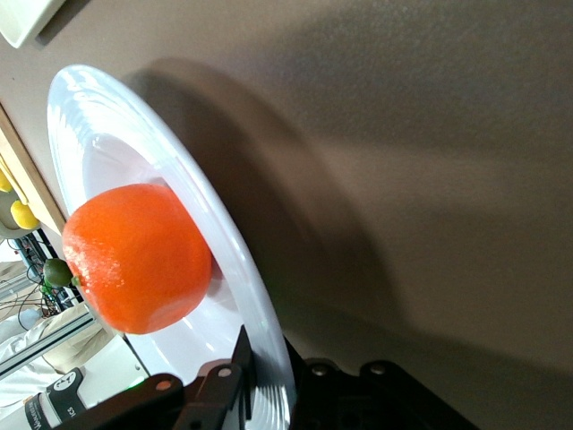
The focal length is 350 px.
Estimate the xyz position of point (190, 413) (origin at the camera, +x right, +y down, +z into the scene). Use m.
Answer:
(-0.026, 0.051, 0.090)

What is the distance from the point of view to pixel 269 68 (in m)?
0.108

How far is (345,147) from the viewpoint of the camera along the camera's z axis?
0.101 meters

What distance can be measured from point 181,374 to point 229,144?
0.576ft

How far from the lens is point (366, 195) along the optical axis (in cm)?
10.4

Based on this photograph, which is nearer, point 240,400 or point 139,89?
point 240,400

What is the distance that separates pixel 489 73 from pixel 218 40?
0.288 feet

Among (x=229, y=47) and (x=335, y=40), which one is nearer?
(x=335, y=40)

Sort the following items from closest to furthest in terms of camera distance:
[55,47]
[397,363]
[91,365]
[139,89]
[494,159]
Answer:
[494,159] → [397,363] → [139,89] → [55,47] → [91,365]

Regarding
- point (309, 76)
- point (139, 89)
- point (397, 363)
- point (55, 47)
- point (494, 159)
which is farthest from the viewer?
point (55, 47)

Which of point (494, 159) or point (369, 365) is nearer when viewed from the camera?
point (494, 159)

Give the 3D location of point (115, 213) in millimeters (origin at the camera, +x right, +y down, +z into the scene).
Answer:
(-70, -1, 139)

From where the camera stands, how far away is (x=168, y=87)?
15.4 centimetres

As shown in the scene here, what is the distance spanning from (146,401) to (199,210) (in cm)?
5.8

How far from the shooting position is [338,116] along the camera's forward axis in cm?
9.8

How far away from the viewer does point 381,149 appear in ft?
0.304

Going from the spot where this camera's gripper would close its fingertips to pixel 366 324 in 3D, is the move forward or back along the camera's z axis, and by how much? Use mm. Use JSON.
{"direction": "back", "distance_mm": 34}

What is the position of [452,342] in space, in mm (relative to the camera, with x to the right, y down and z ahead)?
(50, 39, 105)

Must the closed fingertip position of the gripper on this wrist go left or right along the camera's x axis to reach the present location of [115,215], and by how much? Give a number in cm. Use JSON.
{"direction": "left", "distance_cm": 5.8}

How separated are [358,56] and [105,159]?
0.141 meters

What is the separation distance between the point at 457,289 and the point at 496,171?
3.6 cm

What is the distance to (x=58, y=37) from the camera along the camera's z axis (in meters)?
0.223

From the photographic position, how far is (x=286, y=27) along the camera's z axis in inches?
3.80

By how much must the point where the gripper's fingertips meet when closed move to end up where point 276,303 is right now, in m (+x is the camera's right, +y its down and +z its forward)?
(0.005, -0.017, 0.008)

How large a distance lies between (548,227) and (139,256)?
12.9 centimetres

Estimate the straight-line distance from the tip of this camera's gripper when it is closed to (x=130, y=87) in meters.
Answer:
0.147

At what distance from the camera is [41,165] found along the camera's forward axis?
497mm
